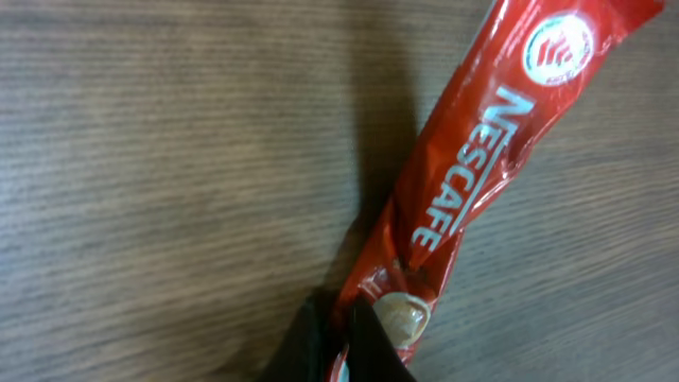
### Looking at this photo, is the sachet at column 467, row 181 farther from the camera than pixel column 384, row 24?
No

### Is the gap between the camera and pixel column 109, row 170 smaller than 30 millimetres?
No

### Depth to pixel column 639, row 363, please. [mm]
180 millimetres

